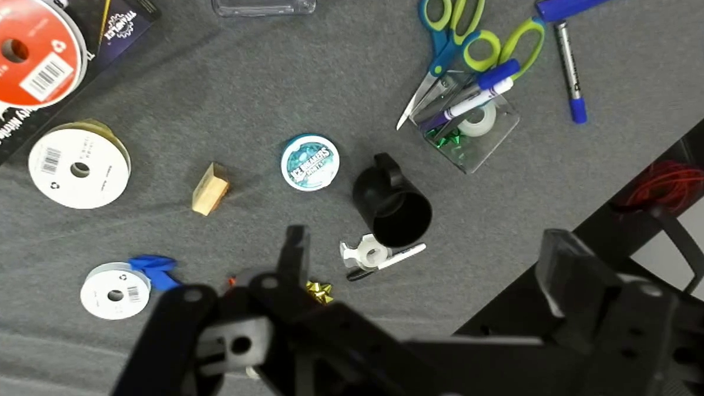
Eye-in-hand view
### Estimate the camera's range to the spot at pixel 197,288. I need it in mm. Just the number.
108

### What's the z-distance of the spot at pixel 456,193 from the camera? I need it in mm. Just the number.
679

### ok so the spot at pixel 171,376 and the spot at pixel 125,19, which one is further away from the camera in this shot
spot at pixel 125,19

